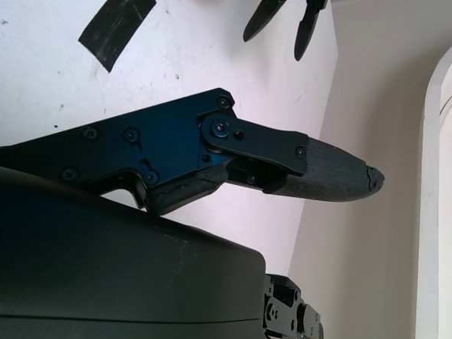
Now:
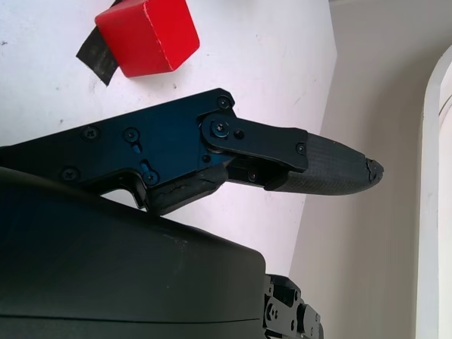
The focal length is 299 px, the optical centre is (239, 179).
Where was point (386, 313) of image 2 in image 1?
[385, 314]
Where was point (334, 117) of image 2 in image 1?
[335, 118]
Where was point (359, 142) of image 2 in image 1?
[358, 144]
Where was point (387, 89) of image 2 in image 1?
[387, 90]
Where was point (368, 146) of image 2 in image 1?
[369, 147]
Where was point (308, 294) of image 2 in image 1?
[307, 293]
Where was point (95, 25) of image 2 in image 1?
[100, 8]
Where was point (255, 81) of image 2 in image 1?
[257, 76]
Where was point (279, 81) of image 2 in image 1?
[281, 78]
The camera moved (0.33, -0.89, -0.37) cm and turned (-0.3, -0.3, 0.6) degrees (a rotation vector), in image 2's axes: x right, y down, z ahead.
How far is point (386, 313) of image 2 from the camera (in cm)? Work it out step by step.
Match in image 1: (385, 314)
Lens distortion: small
Without the rotation = (385, 314) rotated by (0.3, 0.3, -0.6) degrees = (388, 311)
Parallax in x = 388 - 386 = 2 px, too small to triangulate
Estimated depth ≈ 82.3 cm
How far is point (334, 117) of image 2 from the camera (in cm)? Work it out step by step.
Match in image 1: (335, 118)
Lens distortion: small
Without the rotation = (335, 118) rotated by (0.3, 0.3, -0.6) degrees = (336, 115)
Parallax in x = 336 - 334 = 2 px, too small to triangulate
Estimated depth ≈ 108.8 cm
